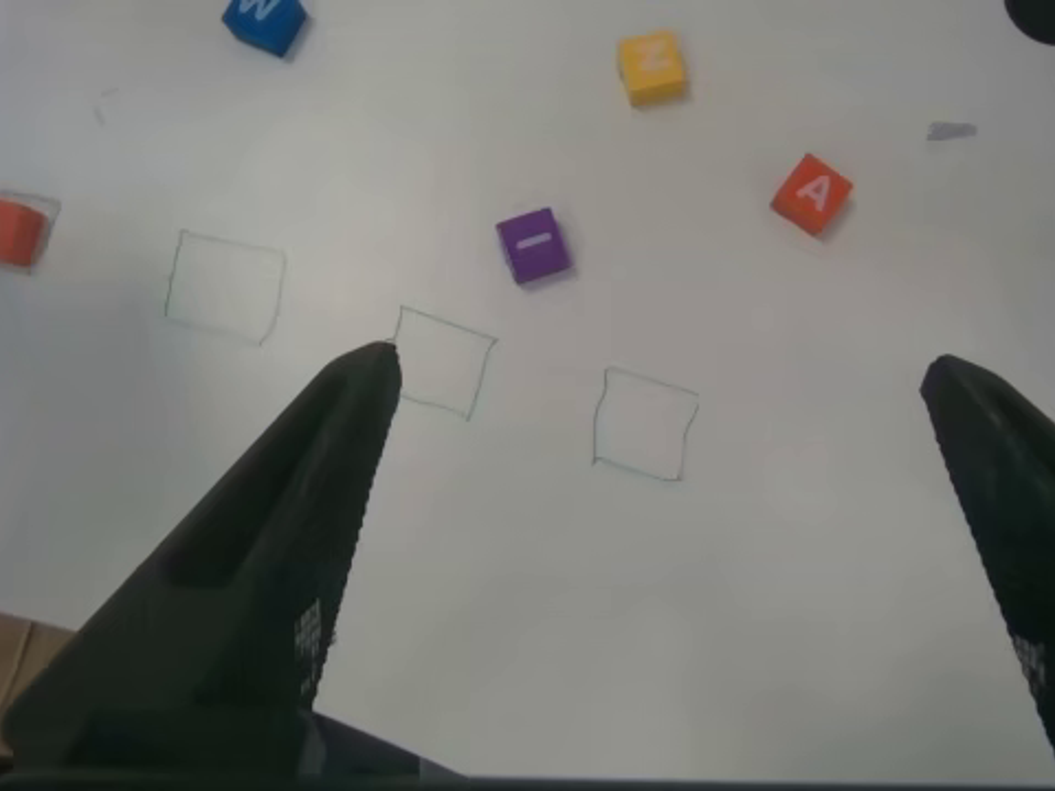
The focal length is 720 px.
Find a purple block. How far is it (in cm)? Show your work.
Pixel: (535, 251)
Endpoints: (524, 217), (543, 275)
Size in pixels = √((543 − 524)² + (275 − 217)²) = 61 px
Physical size ≈ 3.1 cm
Depth = focal length × physical size ÷ size in pixels = 720 × 3.1 ÷ 61 = 36.6 cm
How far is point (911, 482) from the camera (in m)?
0.37
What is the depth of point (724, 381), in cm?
37.1
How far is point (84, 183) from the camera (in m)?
0.37
